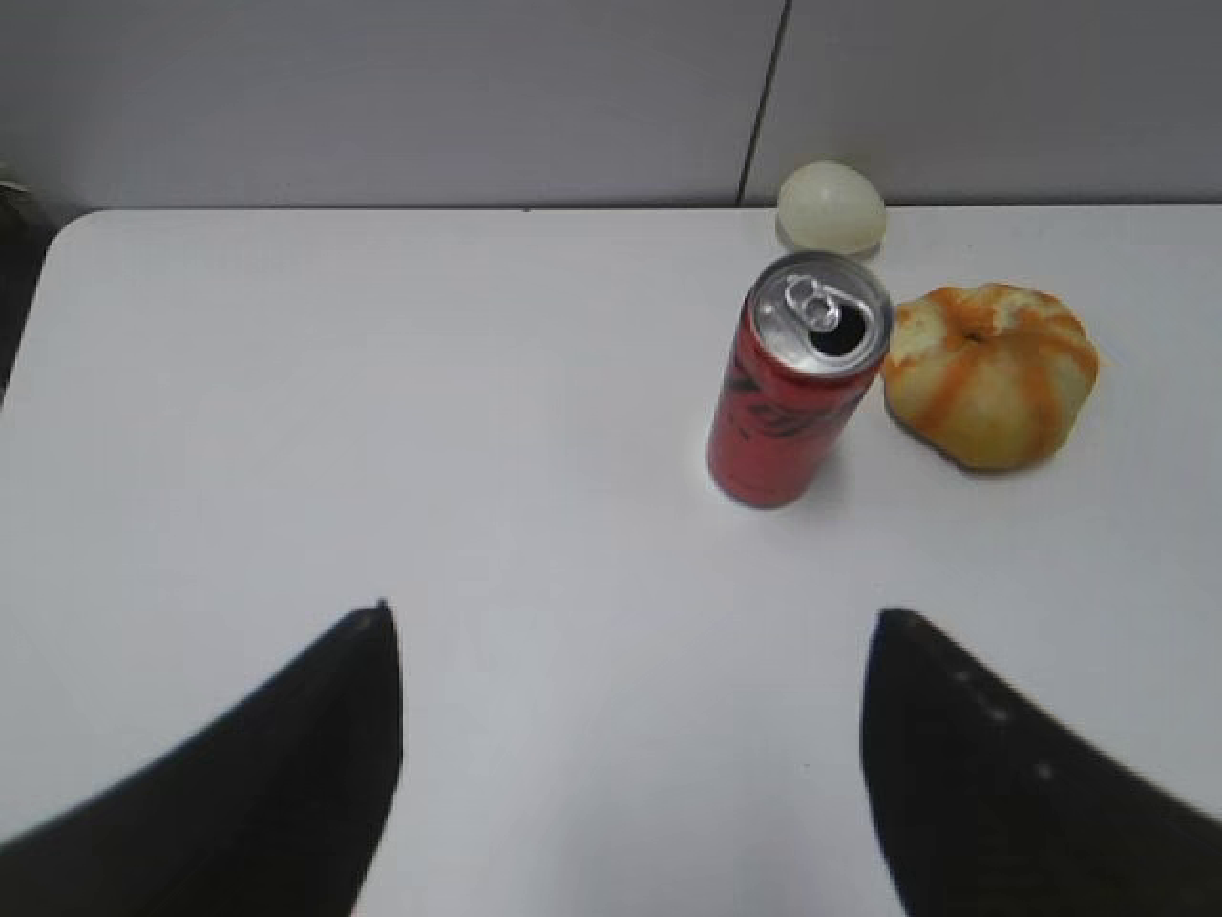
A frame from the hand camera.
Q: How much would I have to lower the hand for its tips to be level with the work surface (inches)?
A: 12.2 inches.
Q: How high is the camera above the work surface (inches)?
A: 17.0 inches.
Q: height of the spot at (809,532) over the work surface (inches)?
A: 0.0 inches.
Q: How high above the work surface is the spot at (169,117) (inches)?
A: 2.7 inches.
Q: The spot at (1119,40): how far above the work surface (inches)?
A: 4.4 inches.
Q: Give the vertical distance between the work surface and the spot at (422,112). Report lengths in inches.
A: 2.8 inches.
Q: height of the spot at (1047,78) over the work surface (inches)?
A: 3.5 inches.
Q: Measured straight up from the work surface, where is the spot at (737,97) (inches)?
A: 3.0 inches.
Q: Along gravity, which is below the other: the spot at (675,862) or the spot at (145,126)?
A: The spot at (675,862).
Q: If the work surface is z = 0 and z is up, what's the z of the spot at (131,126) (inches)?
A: 2.5 inches.
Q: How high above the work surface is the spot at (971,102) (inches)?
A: 2.9 inches.
